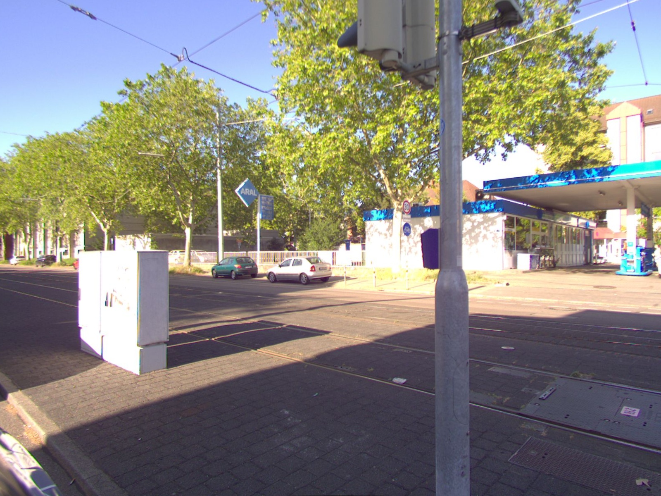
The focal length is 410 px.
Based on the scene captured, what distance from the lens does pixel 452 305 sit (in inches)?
439

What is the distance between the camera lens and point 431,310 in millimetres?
9679

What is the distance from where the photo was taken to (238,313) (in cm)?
952

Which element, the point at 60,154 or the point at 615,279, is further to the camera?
the point at 60,154

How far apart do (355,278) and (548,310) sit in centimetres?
1426

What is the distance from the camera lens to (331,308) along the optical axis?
33.0ft

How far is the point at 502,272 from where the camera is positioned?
2171 centimetres

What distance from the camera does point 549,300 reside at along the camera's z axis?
13.4 meters

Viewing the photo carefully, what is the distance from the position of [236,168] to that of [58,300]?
21.4 m

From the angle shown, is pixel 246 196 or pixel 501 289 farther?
pixel 246 196

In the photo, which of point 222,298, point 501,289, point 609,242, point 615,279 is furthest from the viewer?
point 609,242

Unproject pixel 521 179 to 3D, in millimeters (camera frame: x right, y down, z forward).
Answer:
(10120, -3518, 21590)

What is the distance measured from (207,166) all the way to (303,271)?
20486 millimetres

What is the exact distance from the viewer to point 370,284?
20.0 meters

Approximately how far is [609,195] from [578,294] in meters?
13.8

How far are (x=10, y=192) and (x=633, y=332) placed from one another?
75893 mm

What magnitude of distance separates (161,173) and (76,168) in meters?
9.92

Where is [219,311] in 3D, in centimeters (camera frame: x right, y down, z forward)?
(-267, 149, 1002)

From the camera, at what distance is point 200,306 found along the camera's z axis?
11118 mm

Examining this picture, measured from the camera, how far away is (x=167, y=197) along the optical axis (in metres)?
38.1

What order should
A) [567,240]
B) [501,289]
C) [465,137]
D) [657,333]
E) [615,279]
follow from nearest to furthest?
[465,137] → [657,333] → [501,289] → [615,279] → [567,240]

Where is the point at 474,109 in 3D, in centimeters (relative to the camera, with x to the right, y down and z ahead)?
(69, -64, 195)

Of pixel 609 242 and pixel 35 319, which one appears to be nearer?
pixel 35 319
